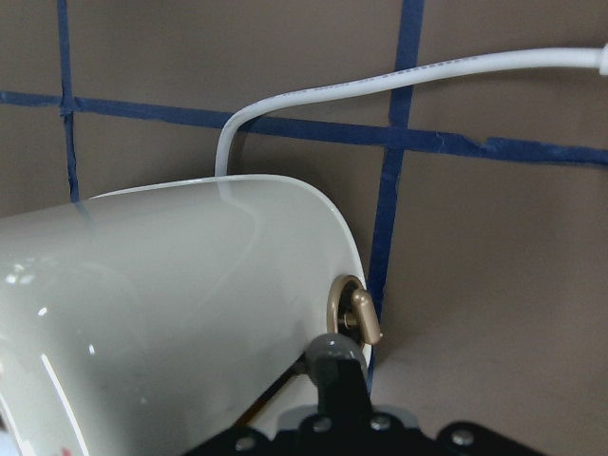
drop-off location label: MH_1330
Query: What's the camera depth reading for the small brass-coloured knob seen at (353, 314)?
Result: 0.197 meters
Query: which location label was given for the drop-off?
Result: The drop-off location label is MH_1330.
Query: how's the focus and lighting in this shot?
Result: slightly soft, with glare on the white surface
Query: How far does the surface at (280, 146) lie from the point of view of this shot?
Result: 0.247 meters
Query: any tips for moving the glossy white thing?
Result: go slowly, don't tug the attached cord
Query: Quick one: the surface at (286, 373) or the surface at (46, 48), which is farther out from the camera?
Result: the surface at (46, 48)
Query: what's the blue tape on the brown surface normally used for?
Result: Tape like that is normally used for masking or marking out areas.
